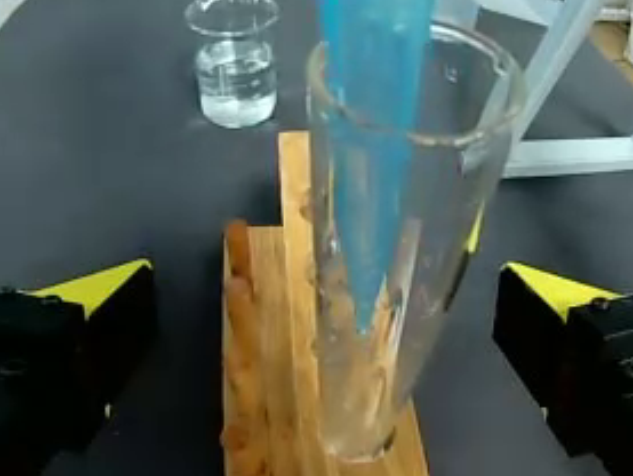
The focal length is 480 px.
What depth does the camera see the surface at (586, 195) at?
Roughly 30.9 centimetres from the viewpoint.
distance from camera to the surface at (44, 8)?
47.0 centimetres or so.
Looking at this photo, is the surface at (590, 275) farther from the camera than the surface at (62, 21)?
No.
